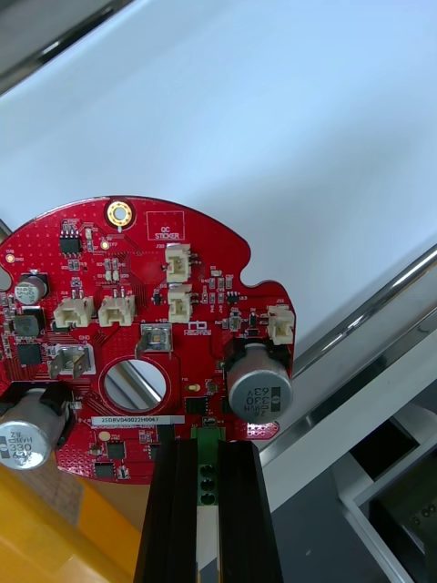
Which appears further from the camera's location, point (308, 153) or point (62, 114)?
point (308, 153)

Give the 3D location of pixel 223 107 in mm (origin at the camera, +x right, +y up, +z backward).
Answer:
(7, 93, -189)

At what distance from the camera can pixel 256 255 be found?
8.14 inches

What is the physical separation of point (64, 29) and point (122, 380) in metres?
0.177

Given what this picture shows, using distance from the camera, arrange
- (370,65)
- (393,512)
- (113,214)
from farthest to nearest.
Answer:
(393,512)
(370,65)
(113,214)

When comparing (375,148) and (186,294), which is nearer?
(186,294)

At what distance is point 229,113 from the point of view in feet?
0.623

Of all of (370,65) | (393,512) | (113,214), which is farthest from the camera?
(393,512)

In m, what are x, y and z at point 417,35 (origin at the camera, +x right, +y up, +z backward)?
(0.120, 0.143, -0.204)

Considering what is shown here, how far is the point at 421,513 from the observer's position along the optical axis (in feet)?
1.402

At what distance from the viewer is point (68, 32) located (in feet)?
0.546

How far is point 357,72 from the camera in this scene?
20.1 cm

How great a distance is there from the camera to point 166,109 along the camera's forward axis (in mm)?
183

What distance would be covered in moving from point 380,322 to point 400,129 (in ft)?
0.381

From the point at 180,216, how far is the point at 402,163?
0.606 ft

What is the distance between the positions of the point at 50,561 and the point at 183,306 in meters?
0.131

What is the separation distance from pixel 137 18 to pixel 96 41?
0.023m

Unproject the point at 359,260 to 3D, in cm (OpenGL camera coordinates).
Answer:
(9.3, 1.4, -22.2)

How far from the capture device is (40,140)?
0.568ft

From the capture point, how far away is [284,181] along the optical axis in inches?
7.98

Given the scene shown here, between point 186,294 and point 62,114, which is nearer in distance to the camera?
point 186,294

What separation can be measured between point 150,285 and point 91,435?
0.172ft

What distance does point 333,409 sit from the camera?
204 mm
